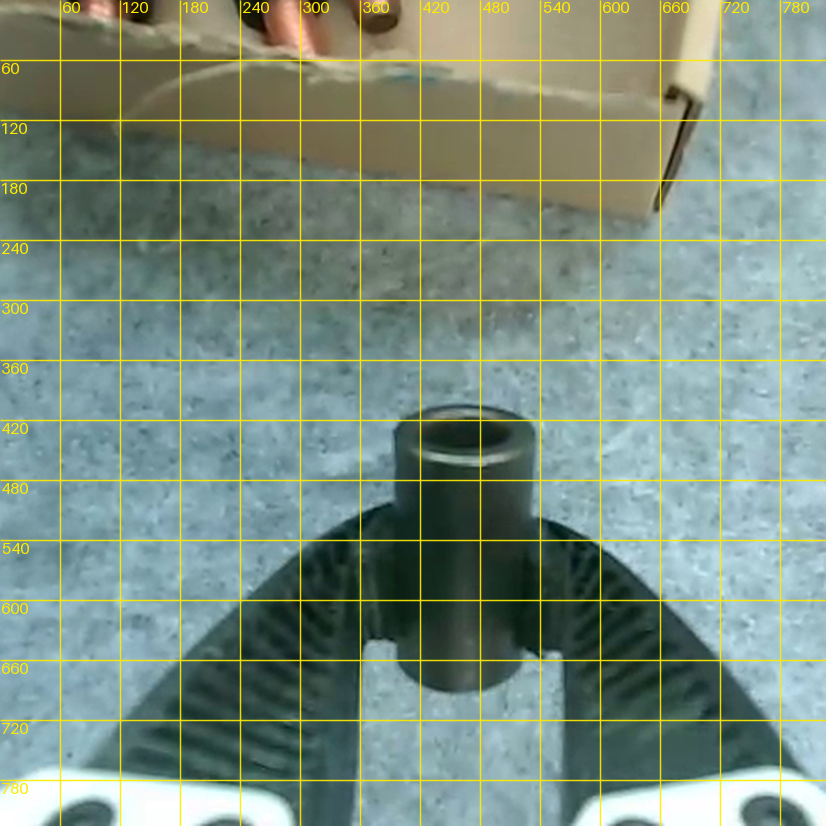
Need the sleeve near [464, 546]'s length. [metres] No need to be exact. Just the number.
0.04
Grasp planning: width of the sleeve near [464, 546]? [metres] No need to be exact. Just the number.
0.02
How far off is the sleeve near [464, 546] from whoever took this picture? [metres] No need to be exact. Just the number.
0.11
